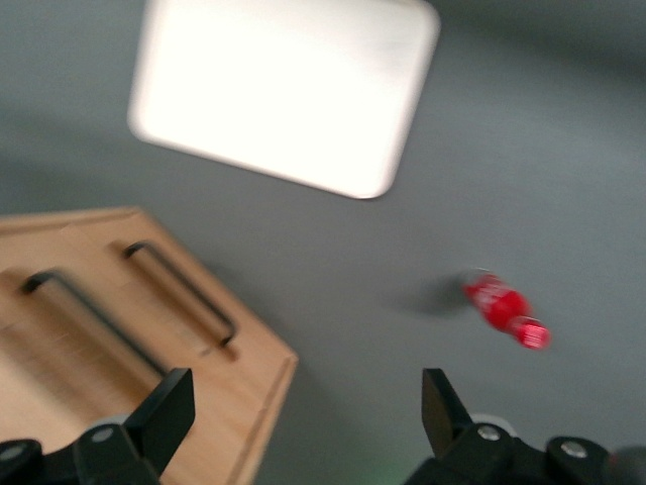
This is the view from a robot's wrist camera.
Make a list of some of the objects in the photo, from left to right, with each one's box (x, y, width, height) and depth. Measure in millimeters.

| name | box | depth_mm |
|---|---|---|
| wooden drawer cabinet | [0, 208, 297, 277] | 352 |
| white rectangular tray | [129, 0, 310, 198] | 542 |
| red bottle | [462, 270, 88, 80] | 457 |

